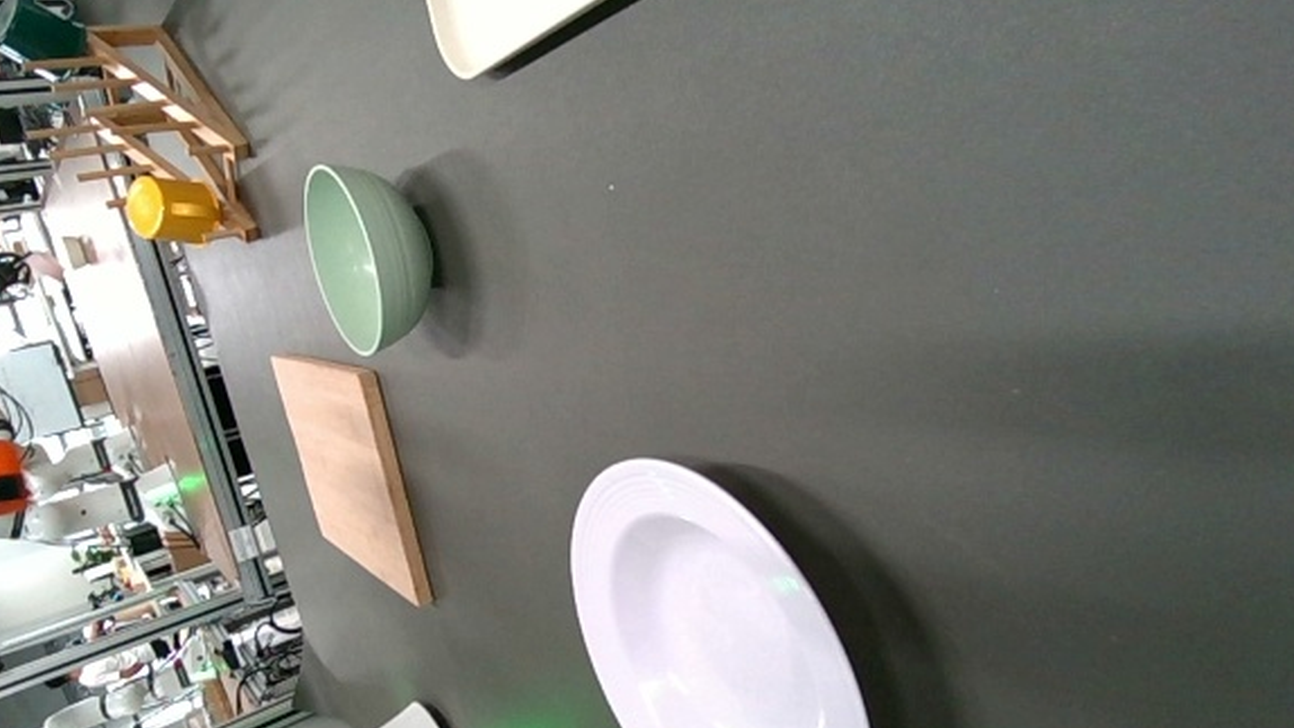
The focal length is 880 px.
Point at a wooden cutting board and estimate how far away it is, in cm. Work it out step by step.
Location: (334, 404)
Edge pixels: (323, 362), (381, 580)
Apparent span = sqrt((381 - 323)^2 + (580 - 362)^2) = 226 px
Physical span ≈ 24.0 cm
Distance from the camera = focal length * physical span / apparent span = 880 * 24.0 / 226 = 93.5 cm
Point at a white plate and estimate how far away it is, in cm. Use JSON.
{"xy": [720, 659], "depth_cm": 45.7}
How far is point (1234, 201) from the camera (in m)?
0.220
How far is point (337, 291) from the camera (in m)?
0.663
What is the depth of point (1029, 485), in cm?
29.0
